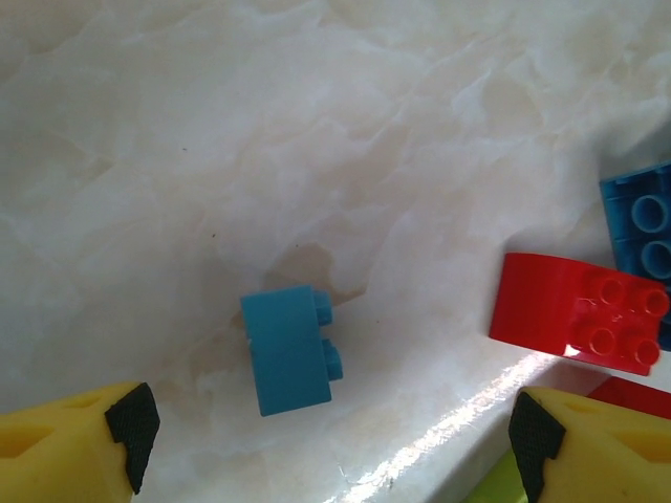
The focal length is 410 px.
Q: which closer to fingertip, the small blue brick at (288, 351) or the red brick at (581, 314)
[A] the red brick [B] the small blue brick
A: [B] the small blue brick
